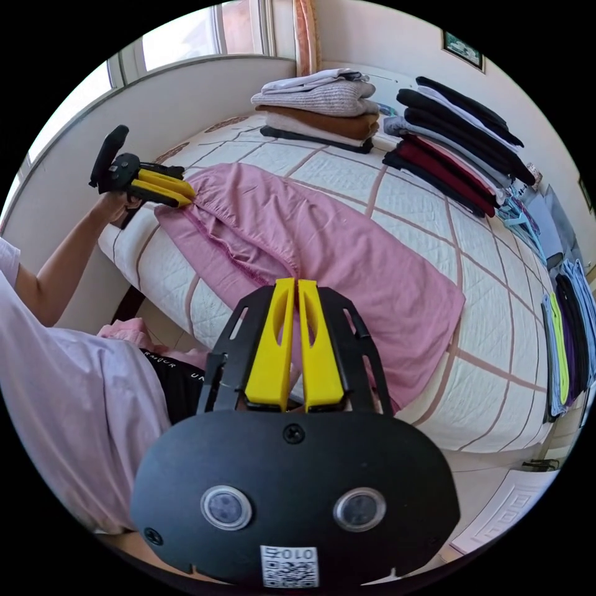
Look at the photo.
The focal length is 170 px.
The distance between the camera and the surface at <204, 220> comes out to 24.3 cm.
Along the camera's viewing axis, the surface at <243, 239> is 22.9 cm out.
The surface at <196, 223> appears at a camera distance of 24.7 cm.
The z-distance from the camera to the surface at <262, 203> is 24.8 cm.
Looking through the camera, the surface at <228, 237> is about 23.3 cm away.
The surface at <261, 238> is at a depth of 22.1 cm.
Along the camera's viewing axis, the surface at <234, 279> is 22.1 cm out.
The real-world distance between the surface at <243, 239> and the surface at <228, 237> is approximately 2.6 cm.
